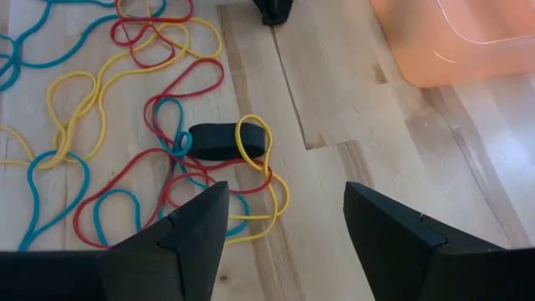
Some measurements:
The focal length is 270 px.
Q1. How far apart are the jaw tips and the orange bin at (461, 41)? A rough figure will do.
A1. 6 inches

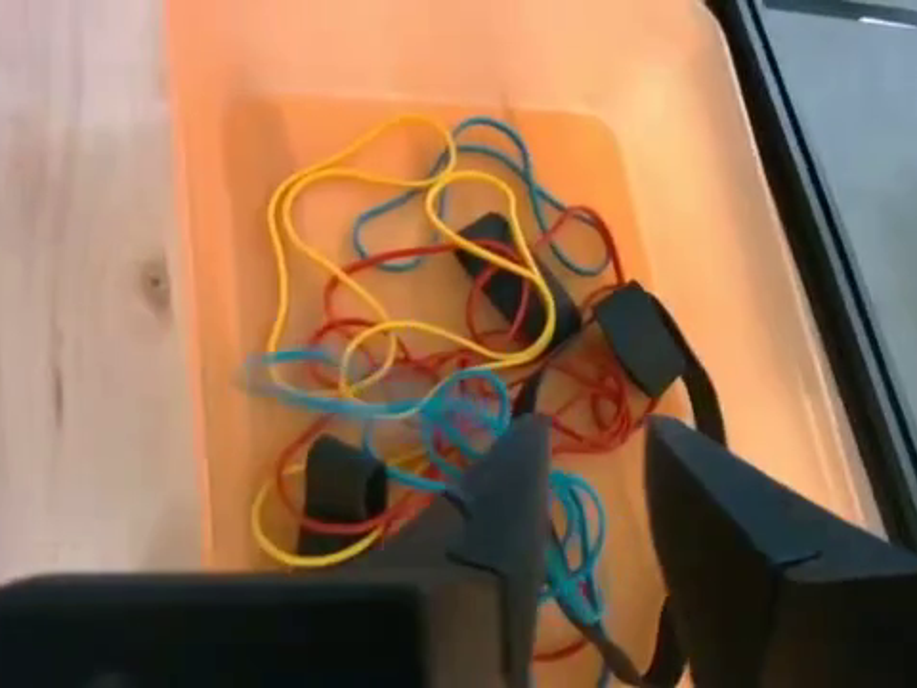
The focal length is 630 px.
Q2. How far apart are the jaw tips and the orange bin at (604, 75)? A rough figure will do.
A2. 8 inches

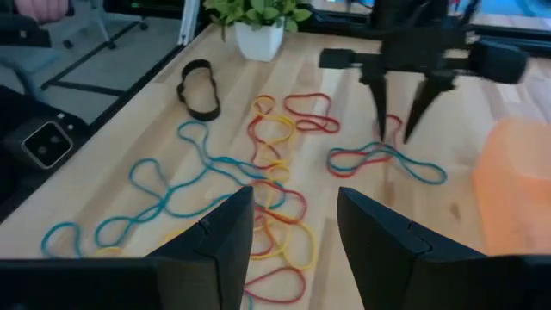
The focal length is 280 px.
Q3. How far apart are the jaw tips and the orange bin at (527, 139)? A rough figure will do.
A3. 12 inches

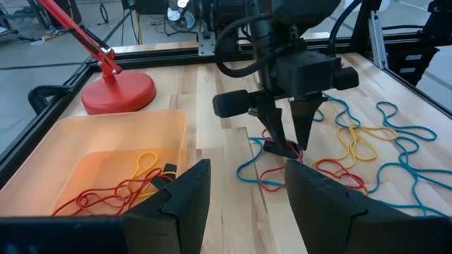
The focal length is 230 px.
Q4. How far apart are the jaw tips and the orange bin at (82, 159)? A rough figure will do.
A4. 13 inches

